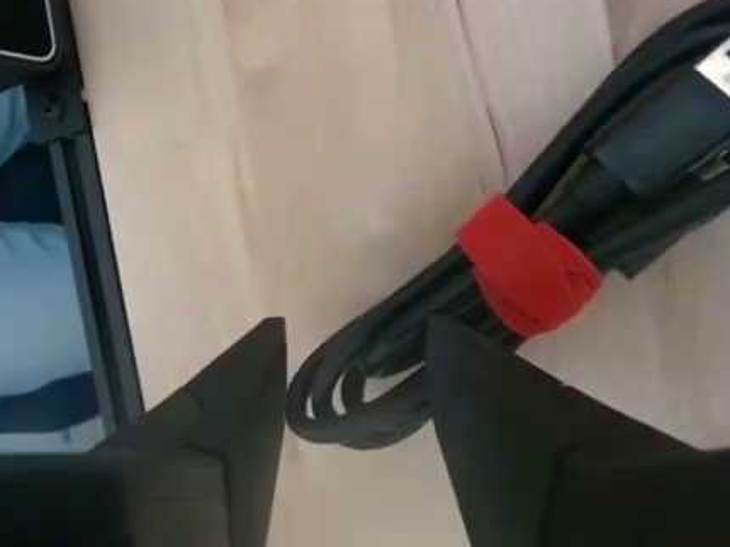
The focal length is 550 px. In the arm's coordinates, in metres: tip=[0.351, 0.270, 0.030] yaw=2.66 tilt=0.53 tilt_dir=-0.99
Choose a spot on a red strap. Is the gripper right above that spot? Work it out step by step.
Red strap: pixel (537, 276)
Going straight down, the gripper lands at: (391, 317)
Offset right in the image ≈ 0.032 m
Offset up in the image ≈ 0.013 m
Image right, in the arm's axes = (cos(yaw), sin(yaw)) = (cos(2.66), sin(2.66)) = (-0.886, 0.463)
Image up, in the arm's axes = (-sin(yaw), cos(yaw)) = (-0.463, -0.886)
Move = offset right × image right + offset up × image up = 0.032 × (-0.886, 0.463) + 0.013 × (-0.463, -0.886) = (-0.034, 0.003) m
New position = tip + move = (0.351, 0.270) + (-0.034, 0.003) = (0.317, 0.273) m
Length of the move = √((-0.034)² + 0.003²) = 0.034 m
Lined up (within 0.02 m)? 0.034 ≥ 0.02, so no
